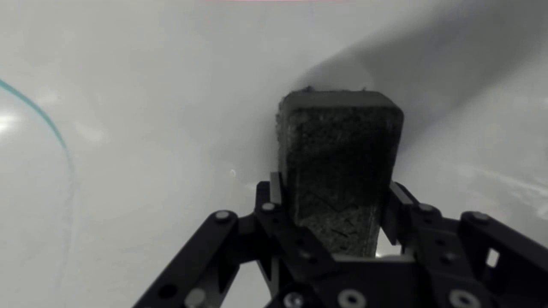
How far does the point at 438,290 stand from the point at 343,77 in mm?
103

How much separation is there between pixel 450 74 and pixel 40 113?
0.198 m

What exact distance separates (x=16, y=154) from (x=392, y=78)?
0.182 metres

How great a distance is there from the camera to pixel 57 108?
0.128m

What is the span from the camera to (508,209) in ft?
0.601

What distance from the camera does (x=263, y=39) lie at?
0.136m

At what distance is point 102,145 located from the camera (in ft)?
0.450

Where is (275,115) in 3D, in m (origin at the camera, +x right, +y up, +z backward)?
(0.003, 0.019, -0.148)

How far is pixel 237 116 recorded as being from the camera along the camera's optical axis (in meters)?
0.146

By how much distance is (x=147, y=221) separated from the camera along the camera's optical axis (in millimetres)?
154

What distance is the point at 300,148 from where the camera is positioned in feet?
0.408

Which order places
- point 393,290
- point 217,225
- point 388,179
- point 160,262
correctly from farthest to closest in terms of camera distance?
point 160,262
point 388,179
point 217,225
point 393,290

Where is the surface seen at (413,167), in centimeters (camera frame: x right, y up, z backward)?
(8.4, -0.8, -17.0)

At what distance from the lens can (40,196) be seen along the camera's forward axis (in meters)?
0.137

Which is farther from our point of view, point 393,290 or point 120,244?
point 120,244

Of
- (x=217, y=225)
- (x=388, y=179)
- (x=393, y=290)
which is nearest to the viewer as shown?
(x=393, y=290)

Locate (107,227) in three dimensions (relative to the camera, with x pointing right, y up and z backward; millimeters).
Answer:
(-83, -38, -150)

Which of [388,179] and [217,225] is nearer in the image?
[217,225]

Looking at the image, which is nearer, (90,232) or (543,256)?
(543,256)

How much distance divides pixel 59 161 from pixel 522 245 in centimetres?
18.9

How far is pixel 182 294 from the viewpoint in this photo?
0.267 feet

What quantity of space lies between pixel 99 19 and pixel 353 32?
0.111m

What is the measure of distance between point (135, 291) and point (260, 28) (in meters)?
0.154
